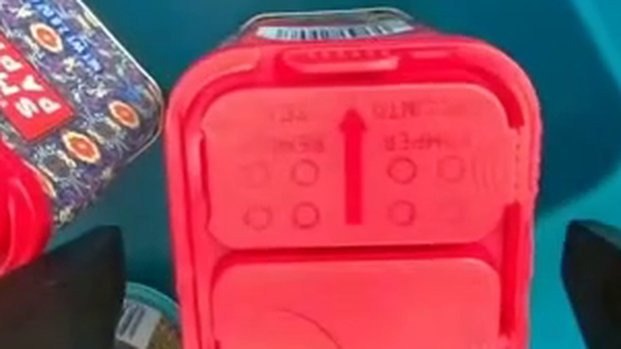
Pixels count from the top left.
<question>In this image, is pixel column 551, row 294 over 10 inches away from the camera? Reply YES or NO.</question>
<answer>NO</answer>
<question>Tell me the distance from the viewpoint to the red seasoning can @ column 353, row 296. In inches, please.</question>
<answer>3.6 inches</answer>
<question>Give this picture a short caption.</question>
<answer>Red plastic lid seen up close</answer>
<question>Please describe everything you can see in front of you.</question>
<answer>A container with a red plastic lid fills the middle of the view, with an arrow and rows of small circles moulded into the lid. To the left are a colourful patterned tin, part of another red item and part of a round container near the bottom. They all sit on a blue-green surface, and dark gripper fingers show at the left and right edges.</answer>
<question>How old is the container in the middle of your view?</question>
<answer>Can't tell from a photo.</answer>
